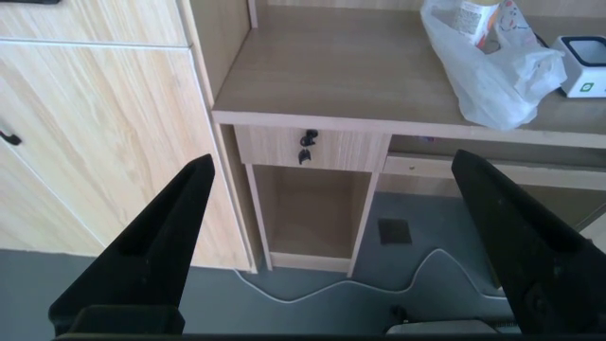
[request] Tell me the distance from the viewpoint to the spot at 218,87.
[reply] about 20.1 inches
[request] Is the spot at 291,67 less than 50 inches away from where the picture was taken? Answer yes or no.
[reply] yes
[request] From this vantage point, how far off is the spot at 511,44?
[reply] about 20.3 inches
